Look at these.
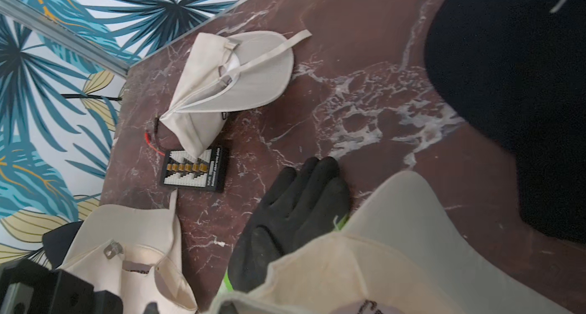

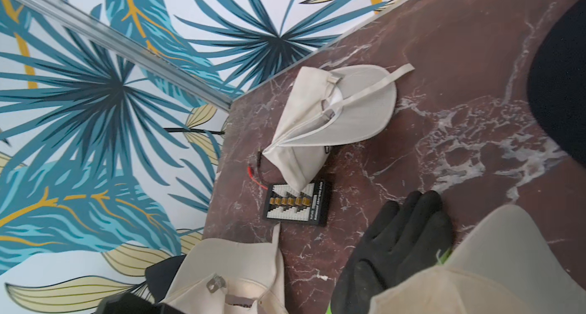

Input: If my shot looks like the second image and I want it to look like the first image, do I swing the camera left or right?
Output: Right
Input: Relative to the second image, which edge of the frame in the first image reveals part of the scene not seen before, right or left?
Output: Right
